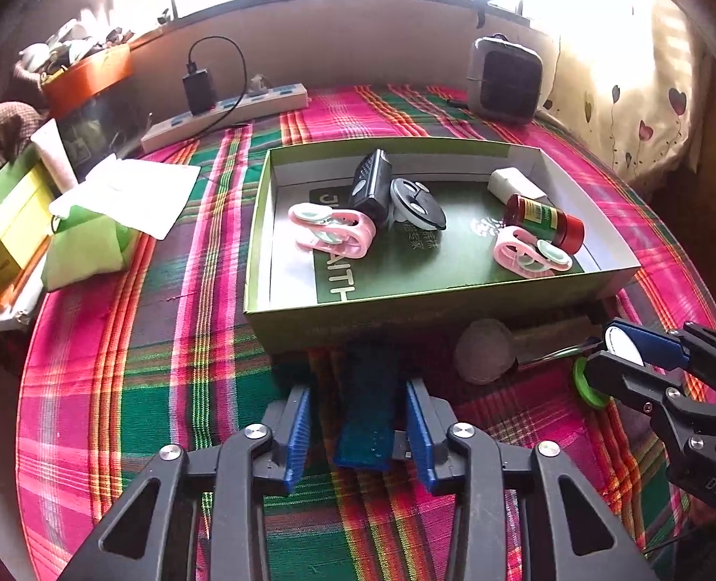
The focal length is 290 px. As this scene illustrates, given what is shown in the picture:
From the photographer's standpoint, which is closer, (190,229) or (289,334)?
(289,334)

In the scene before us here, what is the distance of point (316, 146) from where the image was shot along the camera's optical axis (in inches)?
7.74

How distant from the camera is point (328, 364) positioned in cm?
13.2

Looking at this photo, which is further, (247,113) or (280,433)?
(247,113)

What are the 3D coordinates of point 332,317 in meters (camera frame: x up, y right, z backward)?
(-0.011, -0.010, -0.114)

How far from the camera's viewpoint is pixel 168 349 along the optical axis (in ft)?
0.445

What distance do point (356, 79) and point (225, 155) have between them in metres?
0.353

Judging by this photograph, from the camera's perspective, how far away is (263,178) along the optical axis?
0.543 ft

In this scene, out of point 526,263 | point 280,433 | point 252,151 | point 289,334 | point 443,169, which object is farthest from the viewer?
point 252,151

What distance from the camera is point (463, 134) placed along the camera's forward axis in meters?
0.302

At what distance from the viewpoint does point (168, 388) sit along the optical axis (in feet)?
0.400

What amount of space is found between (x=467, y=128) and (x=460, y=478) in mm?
382

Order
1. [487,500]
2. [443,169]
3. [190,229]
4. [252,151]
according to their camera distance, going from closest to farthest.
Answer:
1. [487,500]
2. [190,229]
3. [443,169]
4. [252,151]

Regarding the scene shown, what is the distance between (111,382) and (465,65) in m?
0.714

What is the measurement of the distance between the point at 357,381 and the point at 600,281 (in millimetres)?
153

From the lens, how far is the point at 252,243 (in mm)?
129

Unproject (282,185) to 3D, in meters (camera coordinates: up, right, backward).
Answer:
(0.083, -0.060, -0.215)

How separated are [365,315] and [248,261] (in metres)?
0.055

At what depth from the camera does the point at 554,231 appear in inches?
6.12

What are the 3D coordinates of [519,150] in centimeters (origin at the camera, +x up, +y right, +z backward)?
(12.9, 14.7, -21.3)

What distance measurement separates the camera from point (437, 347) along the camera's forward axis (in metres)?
0.138

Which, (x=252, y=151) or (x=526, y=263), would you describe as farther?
(x=252, y=151)

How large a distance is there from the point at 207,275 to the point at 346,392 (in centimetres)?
11.3
